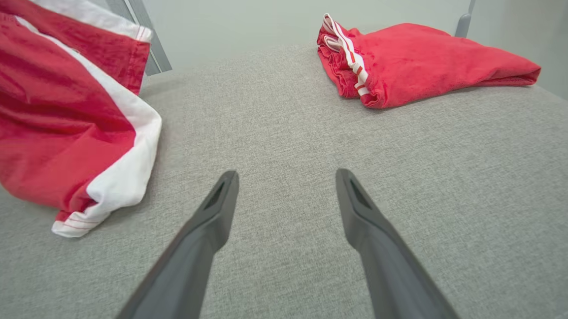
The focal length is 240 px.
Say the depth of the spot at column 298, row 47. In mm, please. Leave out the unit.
378

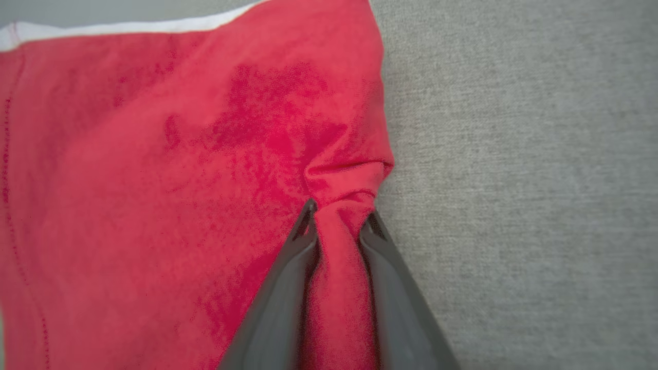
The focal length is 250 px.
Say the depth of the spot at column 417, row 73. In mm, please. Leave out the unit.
121

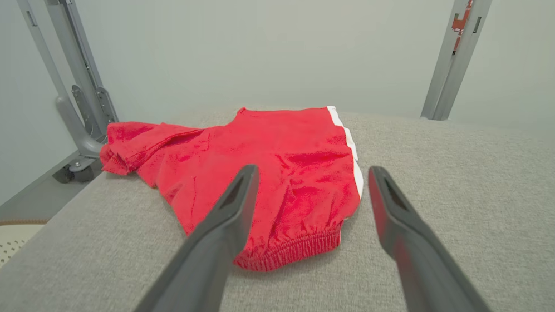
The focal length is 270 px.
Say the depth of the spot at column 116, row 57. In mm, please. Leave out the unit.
852

